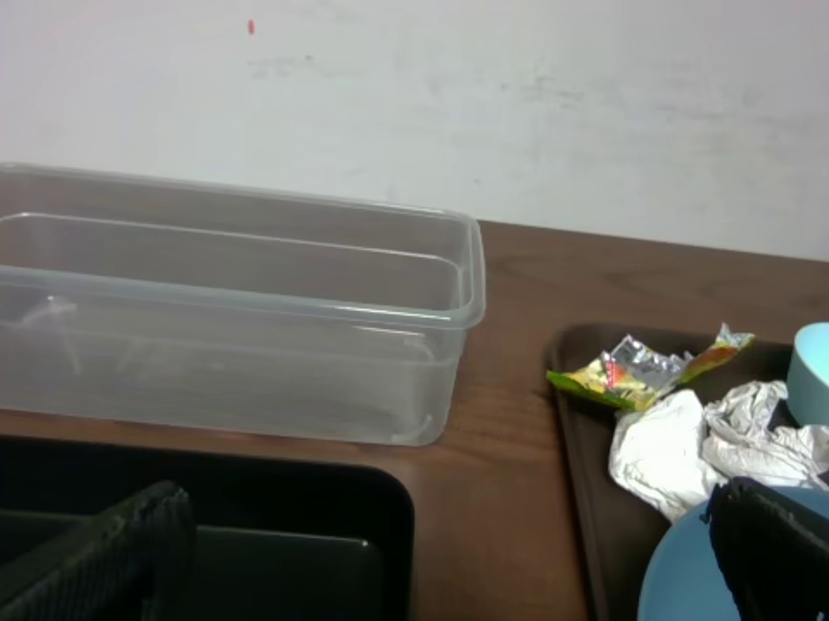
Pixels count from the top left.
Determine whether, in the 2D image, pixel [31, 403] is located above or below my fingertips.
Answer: Pixel [31, 403] appears above the fingertips in the 2D image.
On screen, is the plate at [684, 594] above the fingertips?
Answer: No.
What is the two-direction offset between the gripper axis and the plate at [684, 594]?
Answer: Slide 101 millimetres right and 140 millimetres down.
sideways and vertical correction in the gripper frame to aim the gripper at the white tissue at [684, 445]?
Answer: The gripper should go 133 millimetres right and 133 millimetres down.
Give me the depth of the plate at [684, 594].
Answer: Estimated at 236 millimetres.
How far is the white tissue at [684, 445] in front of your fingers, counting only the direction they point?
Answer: 178 millimetres forward.
